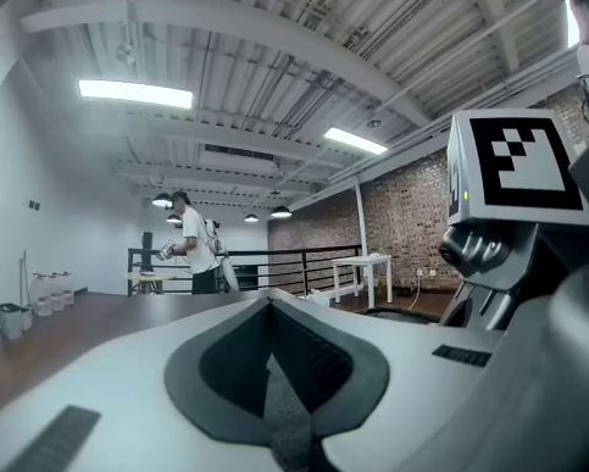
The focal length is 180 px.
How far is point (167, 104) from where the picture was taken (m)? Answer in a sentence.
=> From where the picture was taken, point (167, 104) is about 1.25 m away.
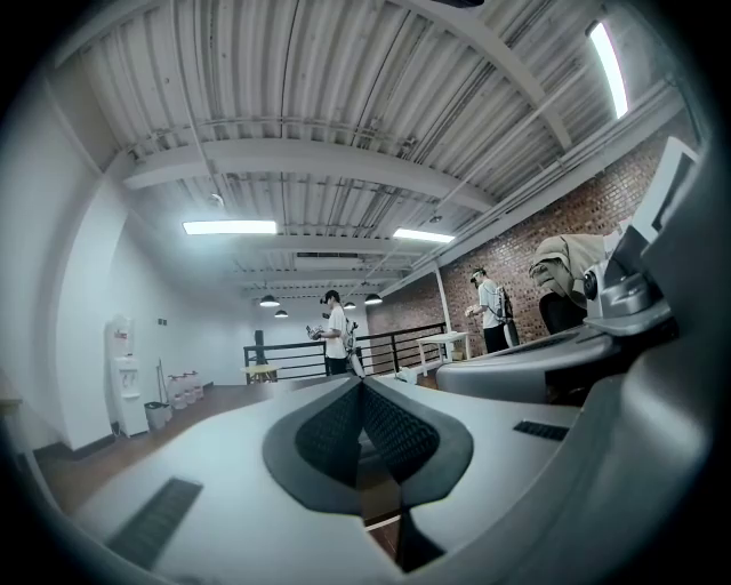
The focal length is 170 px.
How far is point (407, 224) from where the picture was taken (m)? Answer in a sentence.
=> From where the picture was taken, point (407, 224) is about 3.35 m away.
